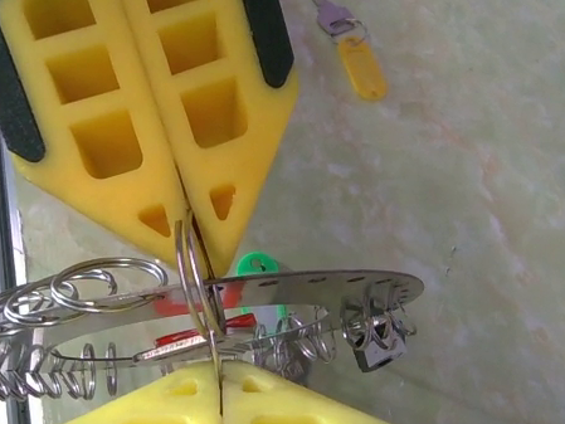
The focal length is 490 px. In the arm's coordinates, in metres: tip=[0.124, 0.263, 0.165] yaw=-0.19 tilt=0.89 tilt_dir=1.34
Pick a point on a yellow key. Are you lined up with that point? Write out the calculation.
Yellow key: pixel (359, 62)
Where the gripper would land if it went straight down: (205, 415)
Offset right in the picture ≈ 0.102 m
Offset up in the picture ≈ 0.206 m
Picture right, in the arm's axes = (cos(yaw), sin(yaw)) = (cos(-0.19), sin(-0.19)) = (0.982, -0.189)
Picture up, in the arm's axes = (-sin(yaw), cos(yaw)) = (0.189, 0.982)
Move = offset right · picture right + offset up · picture up = 0.102 · (0.982, -0.189) + 0.206 · (0.189, 0.982) = (0.139, 0.183) m
Target = tip + move = (0.124, 0.263) + (0.139, 0.183) = (0.263, 0.446) m
Length of the move = √(0.139² + 0.183²) = 0.230 m
Lined up (within 0.02 m)? 0.230 ≥ 0.02, so no
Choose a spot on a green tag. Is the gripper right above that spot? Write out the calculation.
Green tag: pixel (256, 263)
Where the gripper would land if it went straight down: (205, 415)
Offset right in the picture ≈ 0.026 m
Offset up in the picture ≈ 0.069 m
Picture right, in the arm's axes = (cos(yaw), sin(yaw)) = (cos(-0.19), sin(-0.19)) = (0.982, -0.189)
Picture up, in the arm's axes = (-sin(yaw), cos(yaw)) = (0.189, 0.982)
Move = offset right · picture right + offset up · picture up = 0.026 · (0.982, -0.189) + 0.069 · (0.189, 0.982) = (0.039, 0.063) m
Target = tip + move = (0.124, 0.263) + (0.039, 0.063) = (0.163, 0.326) m
Length of the move = √(0.039² + 0.063²) = 0.074 m
Lined up (within 0.02 m)? 0.074 ≥ 0.02, so no
